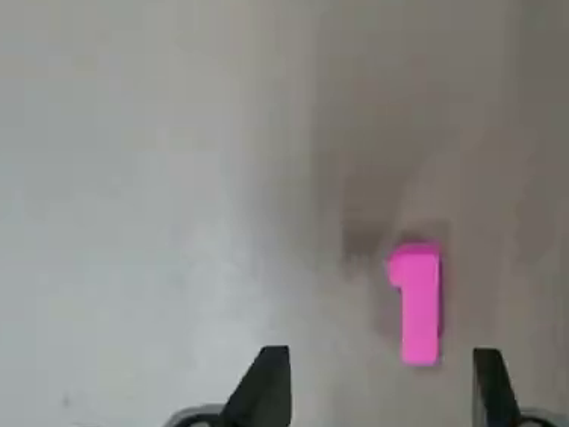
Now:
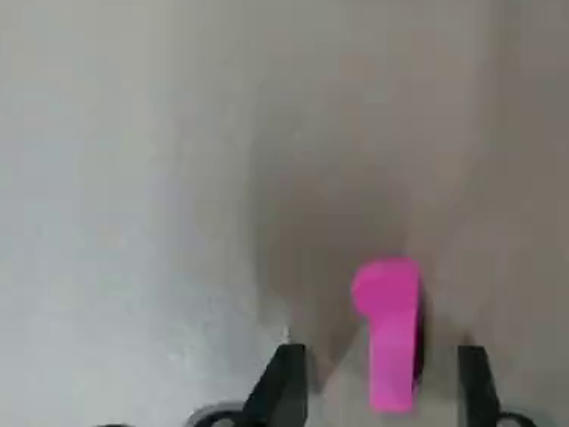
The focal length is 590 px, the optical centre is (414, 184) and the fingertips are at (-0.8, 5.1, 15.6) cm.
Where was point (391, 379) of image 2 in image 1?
[417, 338]
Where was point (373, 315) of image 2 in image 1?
[403, 287]
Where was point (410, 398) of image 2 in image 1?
[435, 353]
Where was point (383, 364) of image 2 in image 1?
[411, 327]
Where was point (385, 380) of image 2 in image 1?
[412, 338]
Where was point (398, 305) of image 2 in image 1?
[424, 279]
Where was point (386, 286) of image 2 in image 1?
[414, 261]
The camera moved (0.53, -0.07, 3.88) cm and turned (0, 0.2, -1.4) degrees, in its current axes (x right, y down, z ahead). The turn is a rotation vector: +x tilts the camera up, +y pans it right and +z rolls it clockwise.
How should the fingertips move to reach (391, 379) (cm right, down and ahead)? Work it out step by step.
Match in image 1: (417, 338)
Lens distortion: small
Corrected for the turn = (417, 338) rotated by (0, -0.2, 1.4) degrees = (411, 338)
Shift in y = 338 - 379 = -41 px
Pixels from centre = 338 - 184 = 154 px
Depth = (focal length * move down - pixels from centre * move ahead) / shift = (590 * (-0.07) - 154 * 3.88) / (-41) = (-41.3 - 597.52) / (-41) = -638.82 / (-41) = 15.6 cm
Right of the camera = (x - centre x) * depth / focal length = (391 - 414) * 15.6 / 590 = -0.6 cm
Down from the camera = (y - centre y) * depth / focal length = (379 - 184) * 15.6 / 590 = 5.2 cm
Offset = (right, down, depth) - fingertips = (-0.6, 5.2, 15.6) - (-0.8, 5.1, 15.6) = (0.2, 0.1, 0.0) cm
If I closed now, would that point be between the fingertips? yes
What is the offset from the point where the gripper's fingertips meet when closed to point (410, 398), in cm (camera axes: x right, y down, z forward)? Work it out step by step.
Match in image 1: (435, 353)
Lens distortion: small
Corrected for the turn = (435, 353) rotated by (0, -0.2, 1.4) degrees = (429, 353)
Shift in y = 353 - 398 = -45 px
Pixels from centre = 353 - 184 = 169 px
Depth = (focal length * move down - pixels from centre * move ahead) / shift = (590 * (-0.07) - 169 * 3.88) / (-45) = (-41.3 - 655.72) / (-45) = -697.02 / (-45) = 15.5 cm
Right of the camera = (x - centre x) * depth / focal length = (410 - 414) * 15.5 / 590 = -0.1 cm
Down from the camera = (y - centre y) * depth / focal length = (398 - 184) * 15.5 / 590 = 5.6 cm
Offset = (right, down, depth) - fingertips = (-0.1, 5.6, 15.5) - (-0.8, 5.1, 15.6) = (0.7, 0.5, -0.1) cm
If I closed now, would that point be between the fingertips? yes
